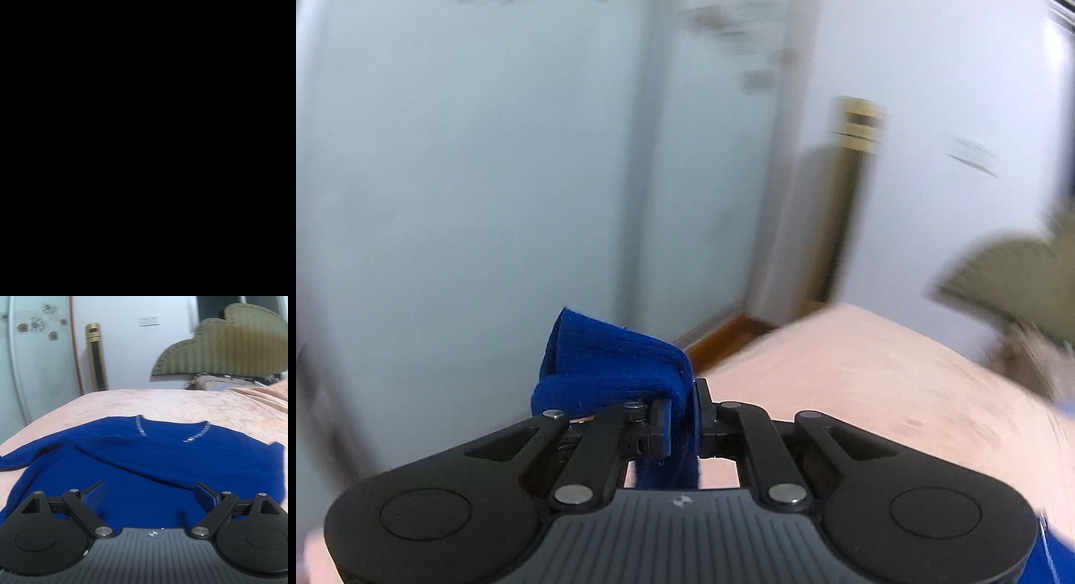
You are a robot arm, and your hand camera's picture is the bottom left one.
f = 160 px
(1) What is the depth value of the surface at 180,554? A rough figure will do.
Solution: 4 centimetres.
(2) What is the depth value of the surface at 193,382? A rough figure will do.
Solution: 128 centimetres.
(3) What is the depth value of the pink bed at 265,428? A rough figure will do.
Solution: 33 centimetres.
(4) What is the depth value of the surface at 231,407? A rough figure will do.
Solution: 48 centimetres.
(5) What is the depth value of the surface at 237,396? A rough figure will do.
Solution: 58 centimetres.
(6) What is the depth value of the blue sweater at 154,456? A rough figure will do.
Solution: 28 centimetres.
